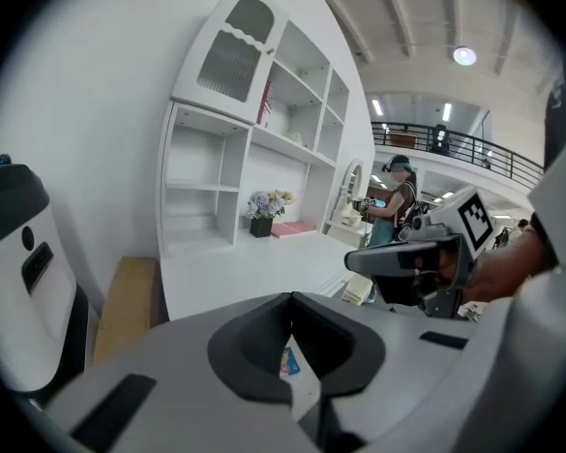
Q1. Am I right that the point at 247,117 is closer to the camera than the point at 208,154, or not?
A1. yes

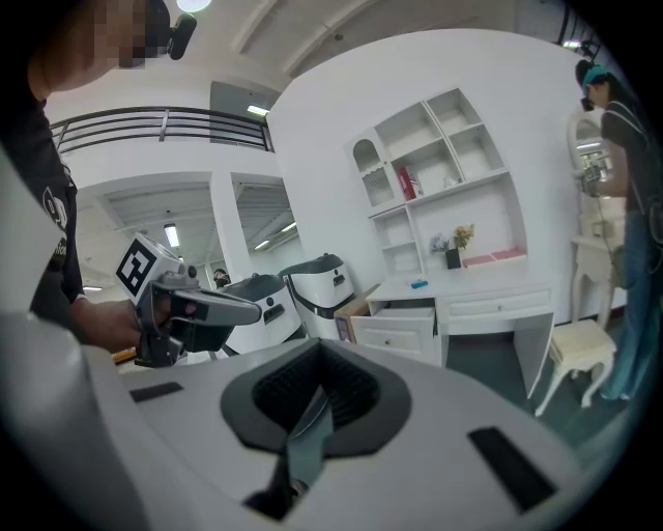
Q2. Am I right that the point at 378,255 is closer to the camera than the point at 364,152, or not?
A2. no

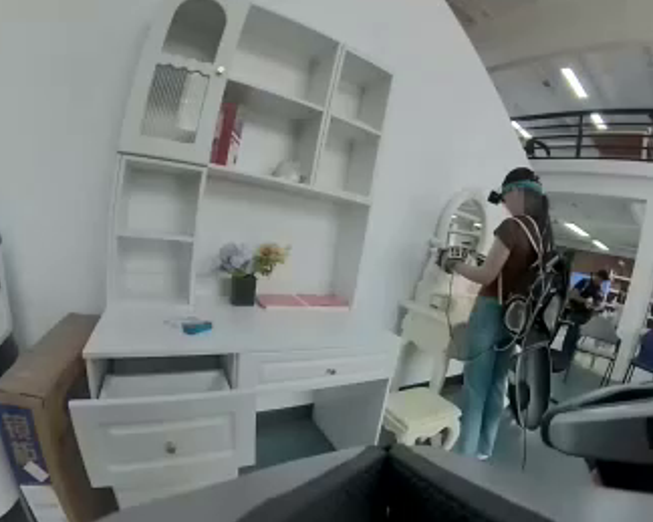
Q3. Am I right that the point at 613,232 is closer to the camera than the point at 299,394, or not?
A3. no

